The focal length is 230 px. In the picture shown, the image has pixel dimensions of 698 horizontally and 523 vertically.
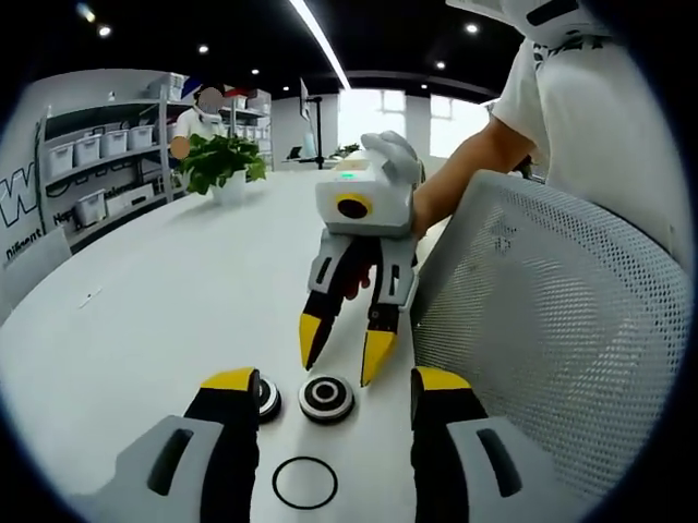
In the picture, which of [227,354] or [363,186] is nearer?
[363,186]

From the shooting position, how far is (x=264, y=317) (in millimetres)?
258

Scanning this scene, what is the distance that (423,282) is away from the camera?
29.4cm

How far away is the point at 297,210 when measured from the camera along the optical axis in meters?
0.67

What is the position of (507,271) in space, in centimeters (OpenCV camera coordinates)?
(14.1, 0.5, 16.7)

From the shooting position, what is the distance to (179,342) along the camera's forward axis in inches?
8.18

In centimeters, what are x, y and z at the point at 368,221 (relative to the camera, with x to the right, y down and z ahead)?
(1.7, -3.6, 18.3)

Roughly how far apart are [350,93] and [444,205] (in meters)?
5.82

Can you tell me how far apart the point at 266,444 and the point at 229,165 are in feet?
2.76

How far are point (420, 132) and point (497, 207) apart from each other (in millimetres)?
5710

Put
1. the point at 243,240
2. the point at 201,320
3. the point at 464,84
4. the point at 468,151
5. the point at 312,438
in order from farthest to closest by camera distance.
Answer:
the point at 464,84, the point at 243,240, the point at 468,151, the point at 201,320, the point at 312,438

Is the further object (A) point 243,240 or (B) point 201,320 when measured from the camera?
(A) point 243,240

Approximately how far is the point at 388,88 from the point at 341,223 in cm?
603.6

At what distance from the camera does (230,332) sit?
0.761 ft

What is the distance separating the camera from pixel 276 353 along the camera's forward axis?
21.2cm

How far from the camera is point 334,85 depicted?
14.068 feet

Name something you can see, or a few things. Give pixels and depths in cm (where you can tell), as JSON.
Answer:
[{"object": "strip light", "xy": [325, 45]}, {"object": "potted green plant", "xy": [220, 163], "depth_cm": 68.5}]

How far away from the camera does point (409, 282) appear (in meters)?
0.18
